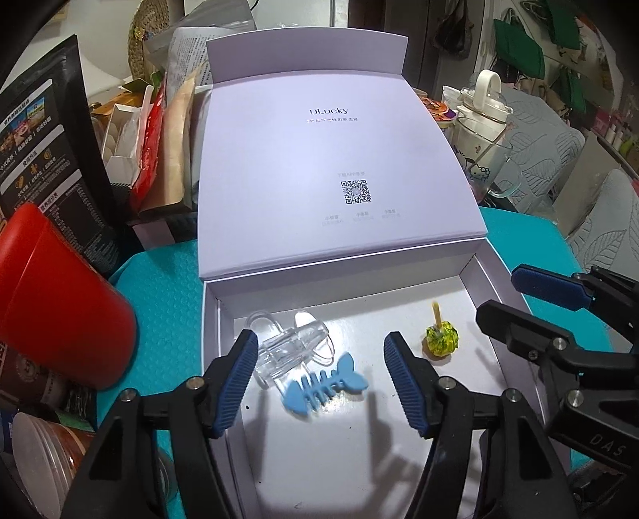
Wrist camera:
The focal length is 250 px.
Prompt: how far away is the blue fishbone clip located at (326, 389) from the spot at (393, 196)
Response: 14.4 cm

Prompt: Depth to the blue fishbone clip located at (326, 389), please.
Response: 15.2 cm

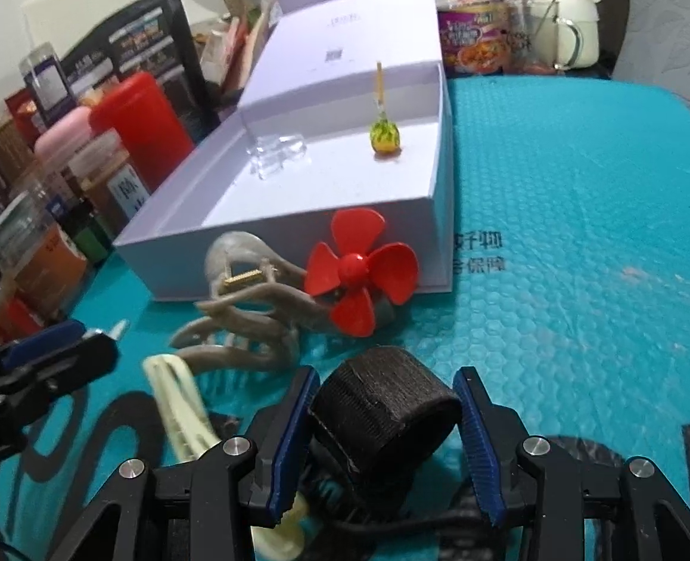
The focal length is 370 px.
Prompt: how far away is the teal mat located at (603, 229) from the spot at (656, 361)
Response: 8.9 cm

Prompt: Depth to the teal mat located at (603, 229), please.
Response: 17.3 cm

